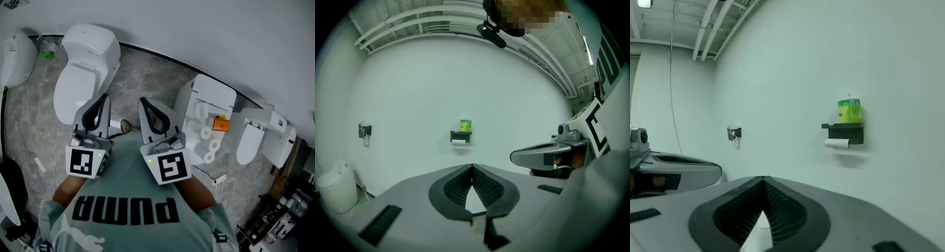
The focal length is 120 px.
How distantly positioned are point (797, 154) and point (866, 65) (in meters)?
0.61

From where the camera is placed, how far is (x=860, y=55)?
1.542 ft

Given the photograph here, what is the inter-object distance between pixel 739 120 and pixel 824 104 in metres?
0.97

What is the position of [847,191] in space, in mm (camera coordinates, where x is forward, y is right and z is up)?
(538, 311, -328)

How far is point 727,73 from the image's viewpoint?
150.7 centimetres

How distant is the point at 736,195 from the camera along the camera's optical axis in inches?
2.55

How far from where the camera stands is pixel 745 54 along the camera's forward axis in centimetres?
114.5

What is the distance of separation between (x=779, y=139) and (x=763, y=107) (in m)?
0.31

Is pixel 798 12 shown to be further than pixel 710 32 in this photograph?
No

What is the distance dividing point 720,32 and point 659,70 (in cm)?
137.9

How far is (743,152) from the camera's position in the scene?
1.20 m

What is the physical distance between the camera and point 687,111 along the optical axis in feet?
5.24

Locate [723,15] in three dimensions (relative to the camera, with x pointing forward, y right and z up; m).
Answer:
(0.983, -0.750, 1.434)

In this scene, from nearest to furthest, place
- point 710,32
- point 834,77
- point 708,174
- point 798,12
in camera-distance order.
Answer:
1. point 708,174
2. point 834,77
3. point 798,12
4. point 710,32

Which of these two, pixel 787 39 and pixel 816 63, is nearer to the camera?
pixel 816 63

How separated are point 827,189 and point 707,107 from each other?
7.366 ft

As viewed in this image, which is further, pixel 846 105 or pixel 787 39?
pixel 787 39

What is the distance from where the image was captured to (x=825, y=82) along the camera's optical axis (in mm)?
602

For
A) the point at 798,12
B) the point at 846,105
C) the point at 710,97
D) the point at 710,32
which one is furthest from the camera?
the point at 710,97

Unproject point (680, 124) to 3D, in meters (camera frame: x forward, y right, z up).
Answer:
(1.501, -1.810, -0.002)

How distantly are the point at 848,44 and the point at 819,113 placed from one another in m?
0.39

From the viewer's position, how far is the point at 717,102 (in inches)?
71.82

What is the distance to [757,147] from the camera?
3.381 feet
